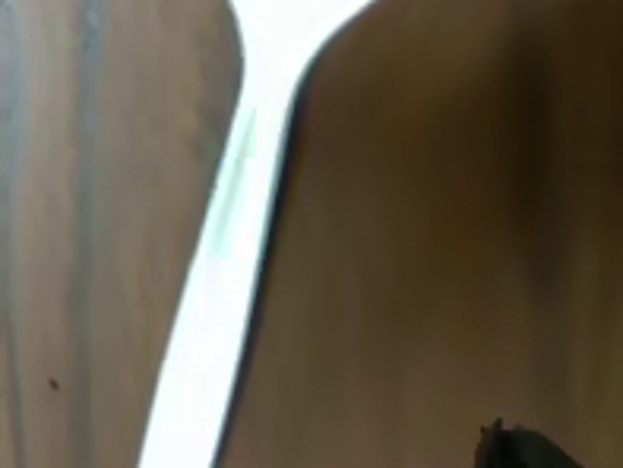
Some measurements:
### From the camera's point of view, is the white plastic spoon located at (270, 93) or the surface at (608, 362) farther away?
That would be the surface at (608, 362).

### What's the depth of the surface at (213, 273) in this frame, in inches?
About 6.7 in.

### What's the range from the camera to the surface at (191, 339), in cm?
About 17.3 cm from the camera.

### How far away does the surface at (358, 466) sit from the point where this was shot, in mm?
187 mm from the camera.

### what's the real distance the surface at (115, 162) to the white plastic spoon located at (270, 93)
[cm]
About 2.7 cm, straight-line.

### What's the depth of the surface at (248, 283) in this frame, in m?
Maybe 0.171 m.

